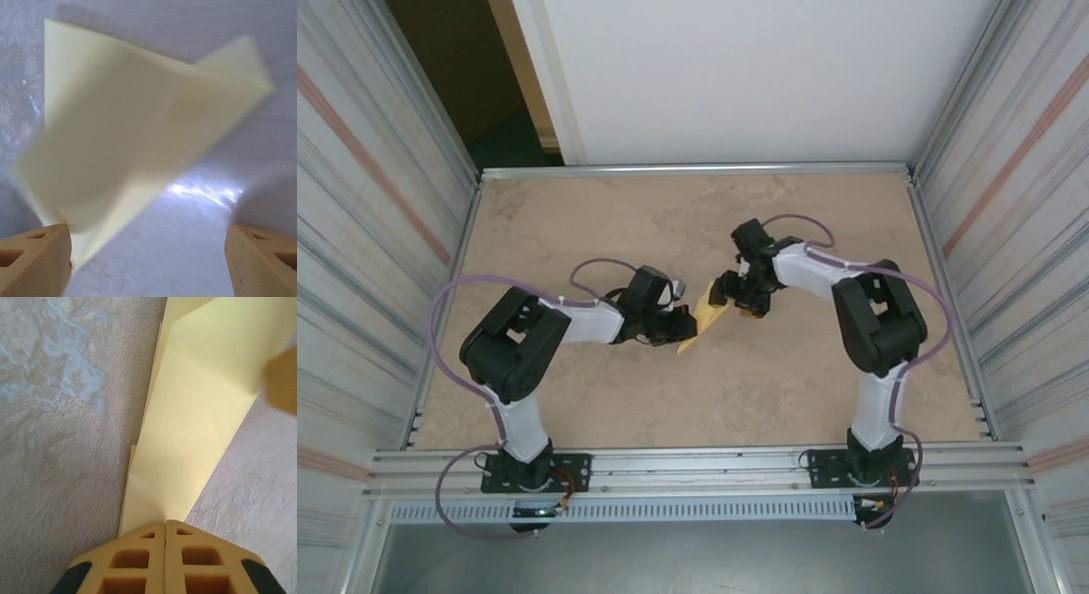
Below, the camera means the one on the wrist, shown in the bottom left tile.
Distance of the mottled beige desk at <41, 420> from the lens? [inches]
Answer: 2.5
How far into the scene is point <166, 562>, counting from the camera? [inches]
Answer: 2.5
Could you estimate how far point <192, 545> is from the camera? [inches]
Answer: 2.8
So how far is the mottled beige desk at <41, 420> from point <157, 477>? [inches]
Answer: 1.7
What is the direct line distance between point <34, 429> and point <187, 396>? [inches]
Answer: 2.0
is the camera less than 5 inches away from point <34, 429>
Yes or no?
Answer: yes
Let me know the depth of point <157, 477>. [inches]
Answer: 3.4
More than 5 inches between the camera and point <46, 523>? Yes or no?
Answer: no
